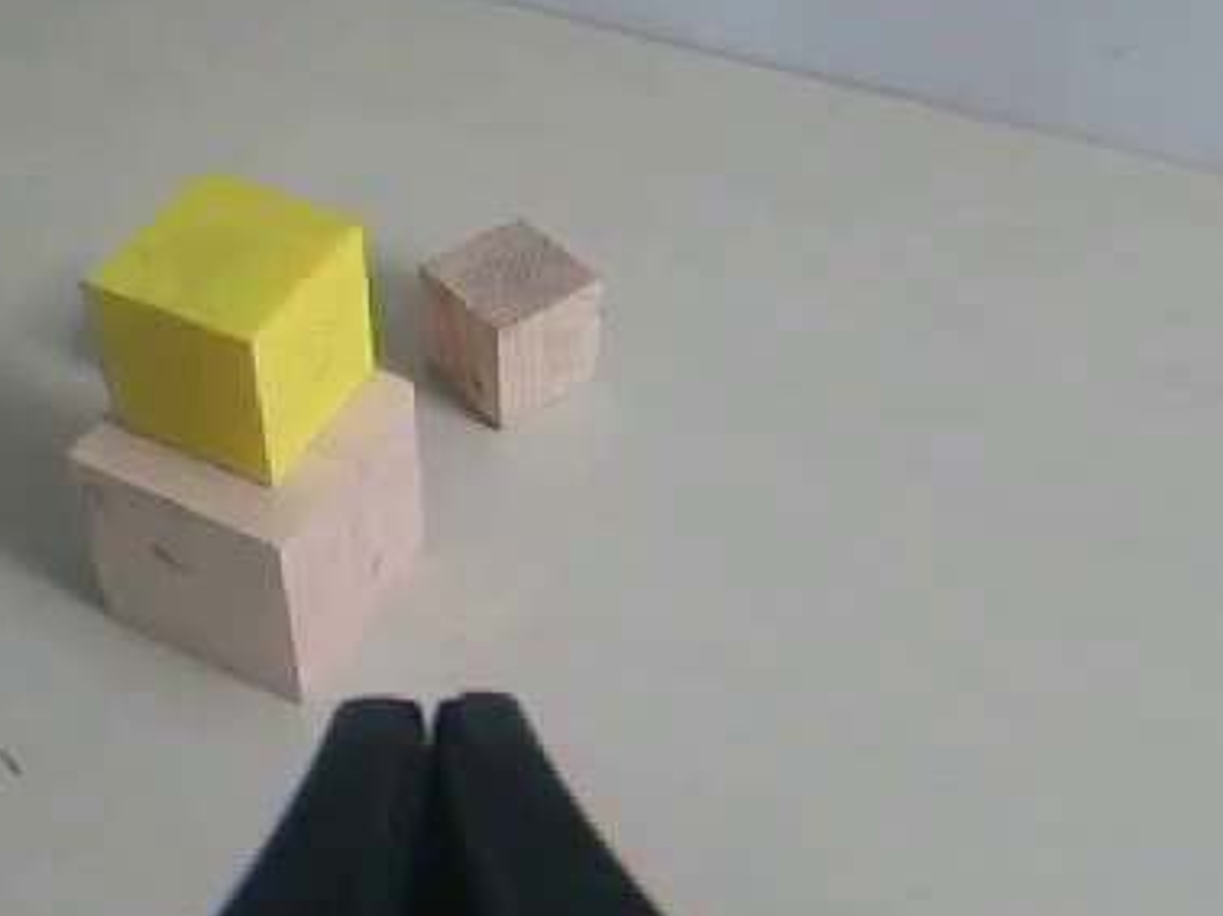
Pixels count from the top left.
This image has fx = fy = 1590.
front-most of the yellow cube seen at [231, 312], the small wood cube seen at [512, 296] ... the yellow cube
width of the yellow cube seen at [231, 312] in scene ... 9 cm
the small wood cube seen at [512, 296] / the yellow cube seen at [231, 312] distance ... 16 cm
